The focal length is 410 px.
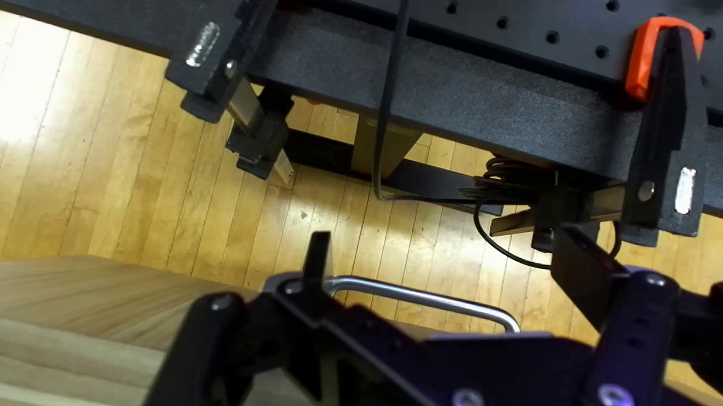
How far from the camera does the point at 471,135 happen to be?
0.680 feet

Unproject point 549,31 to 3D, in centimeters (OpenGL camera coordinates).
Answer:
(9.0, 8.2, -20.3)

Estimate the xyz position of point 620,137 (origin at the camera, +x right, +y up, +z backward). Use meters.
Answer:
(0.132, 0.031, -0.213)

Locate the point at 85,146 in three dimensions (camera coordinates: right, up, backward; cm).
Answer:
(-62.8, 11.7, -92.4)

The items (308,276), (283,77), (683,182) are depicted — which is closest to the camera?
(308,276)

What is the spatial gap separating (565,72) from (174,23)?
0.194 metres

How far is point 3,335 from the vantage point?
13.2 centimetres

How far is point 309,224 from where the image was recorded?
0.941 metres

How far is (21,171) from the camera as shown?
91.0cm

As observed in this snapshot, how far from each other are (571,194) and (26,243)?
3.552 ft

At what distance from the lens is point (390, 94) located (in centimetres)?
19.7

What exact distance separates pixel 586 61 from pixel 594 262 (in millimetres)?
120

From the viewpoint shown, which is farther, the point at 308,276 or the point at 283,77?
the point at 283,77

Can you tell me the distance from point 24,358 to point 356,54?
0.586 feet

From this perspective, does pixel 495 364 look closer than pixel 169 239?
Yes

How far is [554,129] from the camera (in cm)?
21.1

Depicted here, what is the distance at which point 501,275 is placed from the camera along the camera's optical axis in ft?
3.149

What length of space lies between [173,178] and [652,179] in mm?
939

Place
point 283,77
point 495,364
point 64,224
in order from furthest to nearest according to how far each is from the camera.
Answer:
point 64,224 → point 283,77 → point 495,364

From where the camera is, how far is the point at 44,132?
0.921m

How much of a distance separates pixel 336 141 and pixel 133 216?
18.98 inches

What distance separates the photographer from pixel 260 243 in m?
0.929
